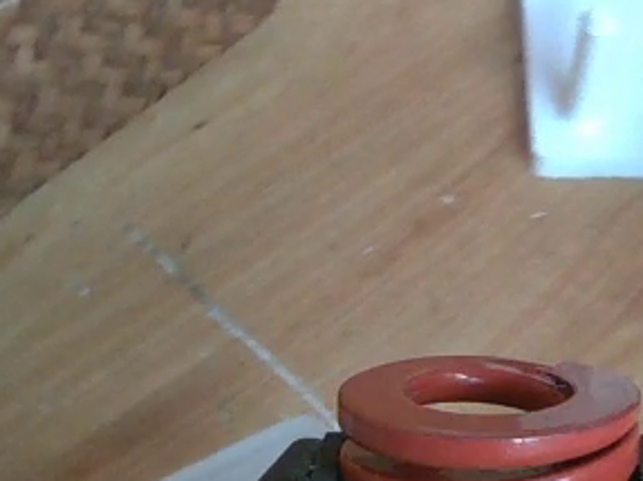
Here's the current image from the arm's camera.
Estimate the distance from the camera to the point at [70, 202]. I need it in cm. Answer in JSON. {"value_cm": 36.5}
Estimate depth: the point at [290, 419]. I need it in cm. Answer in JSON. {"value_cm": 31.0}
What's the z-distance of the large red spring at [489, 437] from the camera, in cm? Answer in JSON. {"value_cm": 7.7}
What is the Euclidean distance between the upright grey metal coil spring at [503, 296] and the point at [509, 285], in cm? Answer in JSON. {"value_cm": null}
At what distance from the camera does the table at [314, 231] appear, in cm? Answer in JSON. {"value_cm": 34.6}
